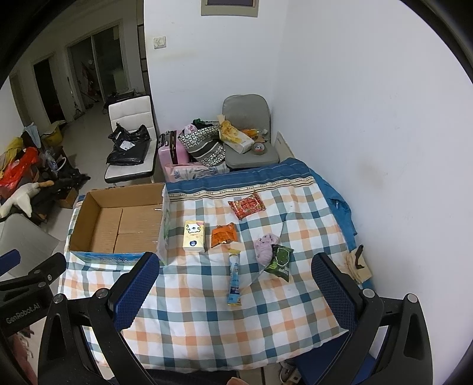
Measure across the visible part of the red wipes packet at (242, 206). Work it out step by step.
Real size ≈ 10.9 cm
Opposite edges: (233, 211), (261, 199)
Size in pixels = √((261 - 233)² + (211 - 199)²) = 30 px
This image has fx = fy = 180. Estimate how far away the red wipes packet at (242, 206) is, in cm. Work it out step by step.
Distance from the camera = focal length · real size / size in pixels = 180 · 10.9 / 30 = 65.4 cm
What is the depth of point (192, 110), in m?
1.31
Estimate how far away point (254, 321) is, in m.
0.42
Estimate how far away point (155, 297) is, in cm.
43.3
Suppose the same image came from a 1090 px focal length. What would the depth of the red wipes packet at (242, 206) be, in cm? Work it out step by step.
Distance from the camera = focal length · real size / size in pixels = 1090 · 10.9 / 30 = 396.0 cm
